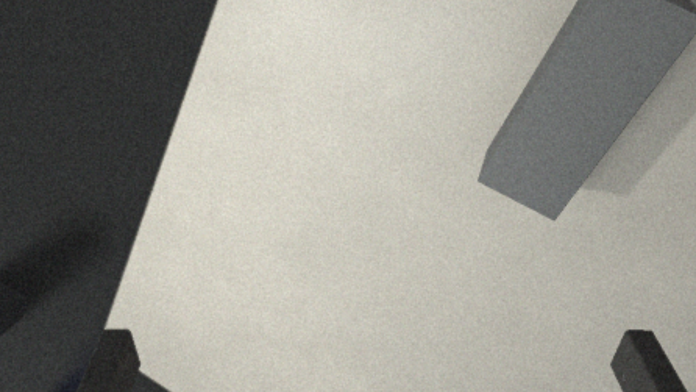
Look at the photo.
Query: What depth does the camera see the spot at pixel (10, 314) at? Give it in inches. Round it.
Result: ~79 inches.
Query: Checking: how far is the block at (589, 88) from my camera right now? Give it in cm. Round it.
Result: ~31 centimetres.
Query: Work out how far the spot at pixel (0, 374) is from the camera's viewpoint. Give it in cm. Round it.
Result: ~239 centimetres.
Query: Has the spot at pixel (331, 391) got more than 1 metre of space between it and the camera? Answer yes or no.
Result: No.
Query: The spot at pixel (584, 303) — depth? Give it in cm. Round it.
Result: ~43 centimetres.
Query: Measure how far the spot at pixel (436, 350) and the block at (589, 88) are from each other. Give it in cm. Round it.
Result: ~27 centimetres.
